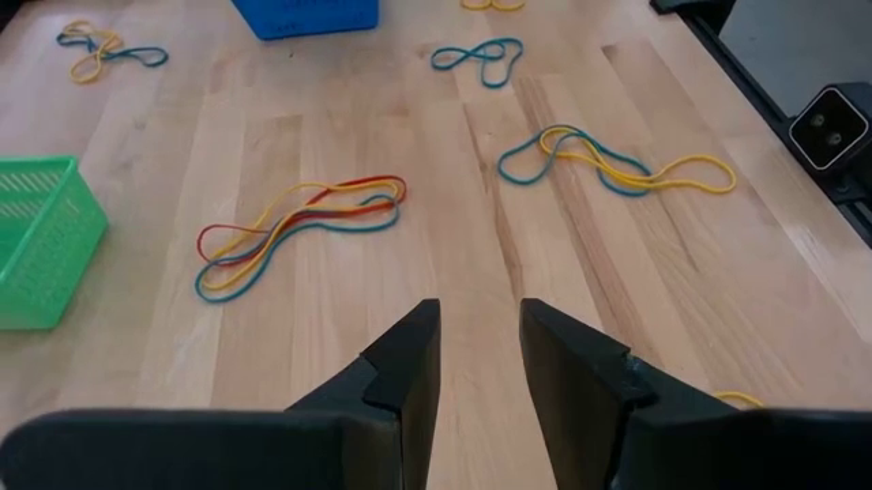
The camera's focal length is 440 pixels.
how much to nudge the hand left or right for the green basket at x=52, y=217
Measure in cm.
Roughly 25.3 cm left.
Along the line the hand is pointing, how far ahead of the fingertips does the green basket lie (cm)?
16.6 cm along the approach axis.
